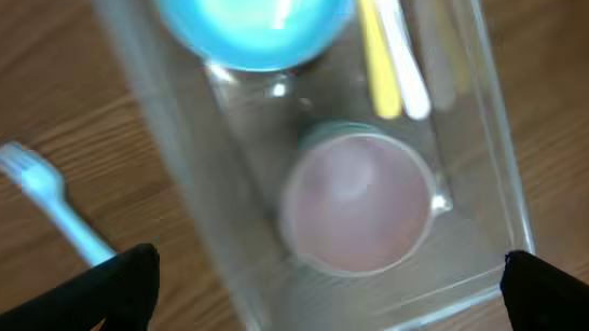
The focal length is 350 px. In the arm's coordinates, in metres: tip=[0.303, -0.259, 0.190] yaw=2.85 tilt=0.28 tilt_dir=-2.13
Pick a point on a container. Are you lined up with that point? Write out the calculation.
Container: pixel (493, 159)
Going straight down, the gripper lands at: (319, 175)
Offset right in the picture ≈ 0.159 m
Offset up in the picture ≈ -0.024 m (as if seen from straight overhead; perspective puts the point's pixel above the landing spot)
Picture right, in the arm's axes = (cos(yaw), sin(yaw)) = (cos(2.85), sin(2.85)) = (-0.958, 0.287)
Picture up, in the arm's axes = (-sin(yaw), cos(yaw)) = (-0.287, -0.958)
Move = offset right · picture right + offset up · picture up = 0.159 · (-0.958, 0.287) + (-0.024) · (-0.287, -0.958) = (-0.145, 0.069) m
Goal = tip + move = (0.303, -0.259) + (-0.145, 0.069) = (0.158, -0.190) m
Length of the move = √((-0.145)² + 0.069²) = 0.161 m
Lined up (within 0.02 m)? 0.161 ≥ 0.02, so no
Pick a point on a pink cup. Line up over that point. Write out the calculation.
Pink cup: pixel (353, 202)
Going straight down, the gripper lands at: (319, 175)
Offset right in the picture ≈ 0.018 m
Offset up in the picture ≈ -0.016 m
Picture right, in the arm's axes = (cos(yaw), sin(yaw)) = (cos(2.85), sin(2.85)) = (-0.958, 0.287)
Picture up, in the arm's axes = (-sin(yaw), cos(yaw)) = (-0.287, -0.958)
Move = offset right · picture right + offset up · picture up = 0.018 · (-0.958, 0.287) + (-0.016) · (-0.287, -0.958) = (-0.013, 0.020) m
Goal = tip + move = (0.303, -0.259) + (-0.013, 0.020) = (0.290, -0.239) m
Length of the move = √((-0.013)² + 0.020²) = 0.024 m
Already lined up (within 0.02 m)? 0.024 ≥ 0.02, so no
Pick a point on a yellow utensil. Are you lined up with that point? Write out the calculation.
Yellow utensil: pixel (378, 61)
Going straight down, the gripper lands at: (319, 175)
Offset right in the picture ≈ 0.051 m
Offset up in the picture ≈ 0.059 m
Picture right, in the arm's axes = (cos(yaw), sin(yaw)) = (cos(2.85), sin(2.85)) = (-0.958, 0.287)
Picture up, in the arm's axes = (-sin(yaw), cos(yaw)) = (-0.287, -0.958)
Move = offset right · picture right + offset up · picture up = 0.051 · (-0.958, 0.287) + 0.059 · (-0.287, -0.958) = (-0.066, -0.042) m
Goal = tip + move = (0.303, -0.259) + (-0.066, -0.042) = (0.237, -0.301) m
Length of the move = √((-0.066)² + (-0.042)²) = 0.078 m
Lined up (within 0.02 m)? 0.078 ≥ 0.02, so no
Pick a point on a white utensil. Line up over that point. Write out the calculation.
White utensil: pixel (409, 61)
Going straight down, the gripper lands at: (319, 175)
Offset right in the picture ≈ 0.076 m
Offset up in the picture ≈ 0.059 m
Picture right, in the arm's axes = (cos(yaw), sin(yaw)) = (cos(2.85), sin(2.85)) = (-0.958, 0.287)
Picture up, in the arm's axes = (-sin(yaw), cos(yaw)) = (-0.287, -0.958)
Move = offset right · picture right + offset up · picture up = 0.076 · (-0.958, 0.287) + 0.059 · (-0.287, -0.958) = (-0.090, -0.035) m
Goal = tip + move = (0.303, -0.259) + (-0.090, -0.035) = (0.213, -0.294) m
Length of the move = √((-0.090)² + (-0.035)²) = 0.097 m
Already lined up (within 0.02 m)? 0.097 ≥ 0.02, so no
